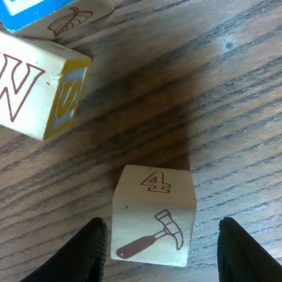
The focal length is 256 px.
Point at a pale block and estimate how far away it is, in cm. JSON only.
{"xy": [153, 215], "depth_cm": 9.0}
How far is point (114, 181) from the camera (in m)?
0.121
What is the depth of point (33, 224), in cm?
13.2
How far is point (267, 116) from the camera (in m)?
0.108
